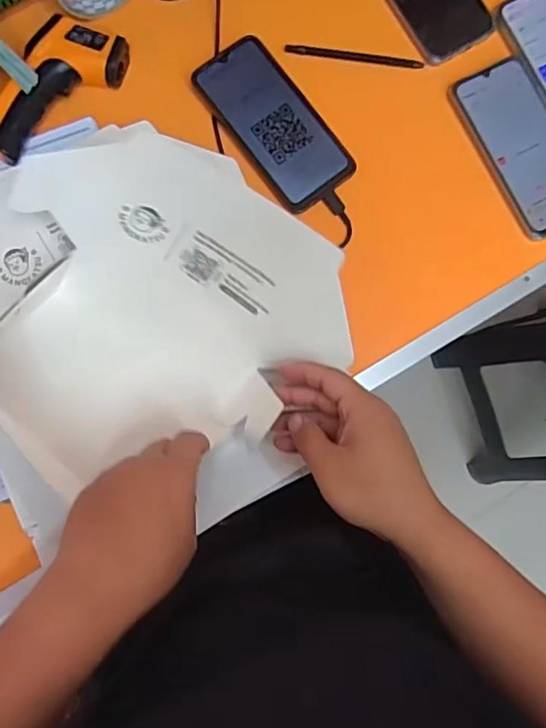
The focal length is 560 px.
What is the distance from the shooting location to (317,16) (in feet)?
1.779

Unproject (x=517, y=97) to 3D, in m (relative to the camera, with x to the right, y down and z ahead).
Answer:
(0.232, -0.254, 0.551)

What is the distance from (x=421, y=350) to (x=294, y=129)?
235 millimetres

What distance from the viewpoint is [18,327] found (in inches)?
16.98

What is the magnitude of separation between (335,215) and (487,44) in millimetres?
231

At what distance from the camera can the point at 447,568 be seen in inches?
14.52

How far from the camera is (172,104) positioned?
0.522 meters

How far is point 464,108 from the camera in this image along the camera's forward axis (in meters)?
0.548

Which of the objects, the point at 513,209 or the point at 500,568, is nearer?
the point at 500,568

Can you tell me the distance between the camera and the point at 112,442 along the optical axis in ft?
1.513

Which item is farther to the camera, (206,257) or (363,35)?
(363,35)

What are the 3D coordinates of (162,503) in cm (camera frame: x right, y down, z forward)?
(-6.8, 8.5, 34.2)

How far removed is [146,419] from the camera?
1.544 ft

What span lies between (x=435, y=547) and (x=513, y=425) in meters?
1.177

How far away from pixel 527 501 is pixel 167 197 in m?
1.261

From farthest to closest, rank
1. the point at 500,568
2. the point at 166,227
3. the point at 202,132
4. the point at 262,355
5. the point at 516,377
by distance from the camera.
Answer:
1. the point at 516,377
2. the point at 202,132
3. the point at 262,355
4. the point at 166,227
5. the point at 500,568

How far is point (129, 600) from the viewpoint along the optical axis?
12.62 inches

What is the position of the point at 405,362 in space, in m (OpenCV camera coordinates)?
(0.118, -0.001, 0.512)

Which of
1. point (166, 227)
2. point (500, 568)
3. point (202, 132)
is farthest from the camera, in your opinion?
point (202, 132)

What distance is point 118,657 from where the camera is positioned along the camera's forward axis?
371 millimetres

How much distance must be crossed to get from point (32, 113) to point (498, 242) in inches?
17.30

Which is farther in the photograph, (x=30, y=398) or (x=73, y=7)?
(x=73, y=7)

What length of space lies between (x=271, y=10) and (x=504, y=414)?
1.180m
